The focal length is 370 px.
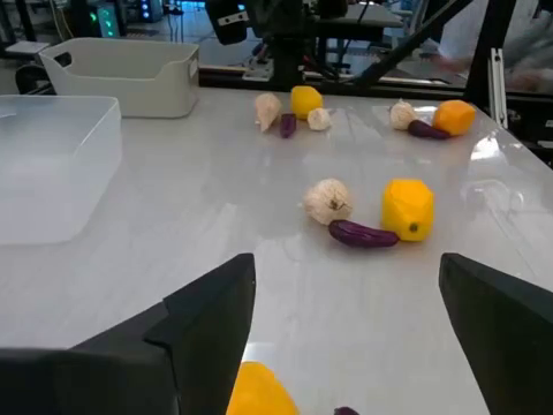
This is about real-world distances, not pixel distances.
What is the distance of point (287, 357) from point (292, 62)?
1.876ft

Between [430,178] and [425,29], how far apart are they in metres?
0.385

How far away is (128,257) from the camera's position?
1.024 feet

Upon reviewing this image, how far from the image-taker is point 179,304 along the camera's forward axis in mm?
75

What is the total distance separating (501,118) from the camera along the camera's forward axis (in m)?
0.609

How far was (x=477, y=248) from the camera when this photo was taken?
0.317 metres

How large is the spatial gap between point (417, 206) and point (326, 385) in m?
0.168

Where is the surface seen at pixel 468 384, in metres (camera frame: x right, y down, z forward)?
(0.115, 0.106, 0.211)

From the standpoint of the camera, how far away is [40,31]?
3910mm

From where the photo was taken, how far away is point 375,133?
1.751 feet

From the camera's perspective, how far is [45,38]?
3928mm

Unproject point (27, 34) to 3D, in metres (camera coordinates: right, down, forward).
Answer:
(-2.428, -1.699, 3.903)

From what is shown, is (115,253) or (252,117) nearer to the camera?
(115,253)

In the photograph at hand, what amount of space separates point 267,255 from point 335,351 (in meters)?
0.104

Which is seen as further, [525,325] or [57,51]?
[57,51]

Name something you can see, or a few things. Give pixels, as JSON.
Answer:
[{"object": "clear tray", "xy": [10, 161]}]

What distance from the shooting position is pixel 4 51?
3.736 m

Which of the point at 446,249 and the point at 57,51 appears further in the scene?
the point at 57,51
